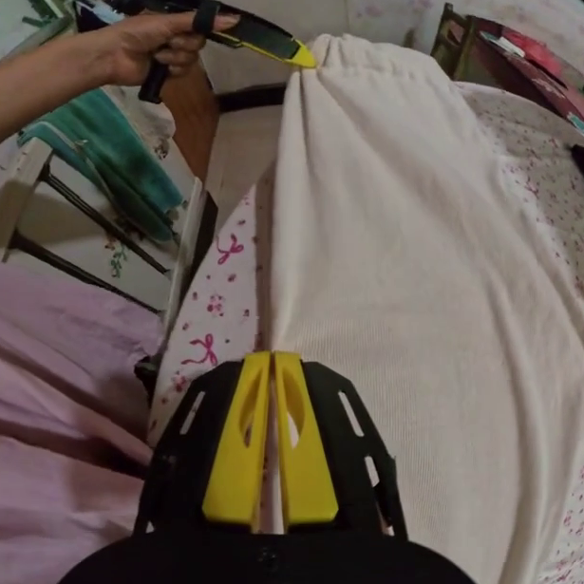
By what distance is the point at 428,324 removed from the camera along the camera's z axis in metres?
0.24

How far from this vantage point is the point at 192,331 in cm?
23.8

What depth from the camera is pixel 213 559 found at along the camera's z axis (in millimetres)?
32

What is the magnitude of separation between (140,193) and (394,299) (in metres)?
0.62

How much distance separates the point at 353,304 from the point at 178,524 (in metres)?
0.21

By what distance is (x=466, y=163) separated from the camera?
1.018ft

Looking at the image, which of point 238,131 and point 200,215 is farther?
point 238,131

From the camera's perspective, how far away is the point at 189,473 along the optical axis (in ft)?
0.18

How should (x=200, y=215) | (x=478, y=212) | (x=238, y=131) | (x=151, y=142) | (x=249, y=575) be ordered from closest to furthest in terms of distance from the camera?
(x=249, y=575) < (x=478, y=212) < (x=151, y=142) < (x=200, y=215) < (x=238, y=131)

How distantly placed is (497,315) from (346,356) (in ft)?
0.56

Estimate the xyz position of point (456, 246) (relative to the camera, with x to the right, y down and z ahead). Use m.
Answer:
(0.177, -0.057, 0.265)

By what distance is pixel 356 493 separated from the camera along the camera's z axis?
5.5 cm

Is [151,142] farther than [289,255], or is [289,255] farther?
[151,142]

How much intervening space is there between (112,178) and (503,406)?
72.5 cm

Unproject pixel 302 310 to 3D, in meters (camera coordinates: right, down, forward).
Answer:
(0.009, 0.016, 0.224)

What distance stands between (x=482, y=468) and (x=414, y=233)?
0.24 metres

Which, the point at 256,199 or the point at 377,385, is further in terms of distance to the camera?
the point at 256,199

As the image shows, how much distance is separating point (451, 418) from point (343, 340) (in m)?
0.12

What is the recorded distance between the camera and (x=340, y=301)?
22.9 centimetres

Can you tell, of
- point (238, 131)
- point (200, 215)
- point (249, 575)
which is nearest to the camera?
point (249, 575)

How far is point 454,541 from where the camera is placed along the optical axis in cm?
15.3

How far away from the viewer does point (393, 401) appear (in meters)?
0.20

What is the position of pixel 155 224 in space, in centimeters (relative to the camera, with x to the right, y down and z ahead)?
(-37.0, -20.2, 68.2)
